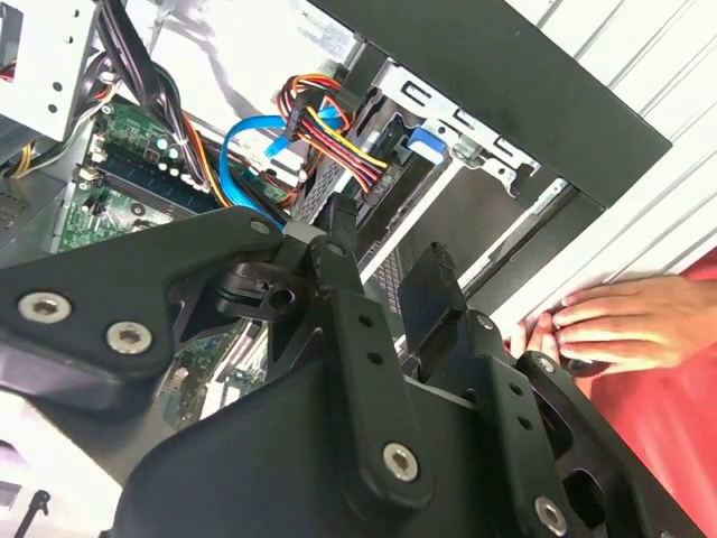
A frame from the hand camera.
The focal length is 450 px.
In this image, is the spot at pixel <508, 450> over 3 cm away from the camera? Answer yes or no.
yes
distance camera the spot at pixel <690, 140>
Approximately 36.7 cm.
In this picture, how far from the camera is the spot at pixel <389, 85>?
I'd say 17.2 cm.
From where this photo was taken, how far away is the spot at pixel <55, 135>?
18.6 cm or so.
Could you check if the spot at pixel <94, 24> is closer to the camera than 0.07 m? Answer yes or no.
no
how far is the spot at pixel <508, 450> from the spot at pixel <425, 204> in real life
Looks like 15.6 cm.
